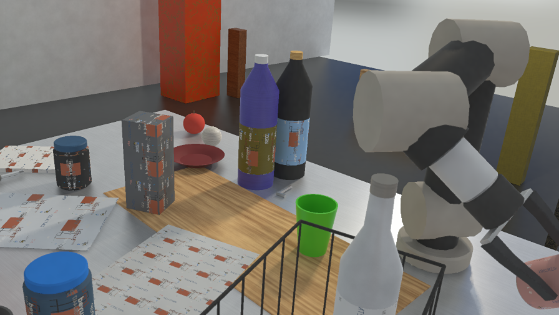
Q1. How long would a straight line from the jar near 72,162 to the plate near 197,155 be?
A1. 34.4 centimeters

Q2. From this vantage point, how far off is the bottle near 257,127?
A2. 115.1 centimeters

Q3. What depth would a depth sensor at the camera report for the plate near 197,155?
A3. 136.9 centimeters

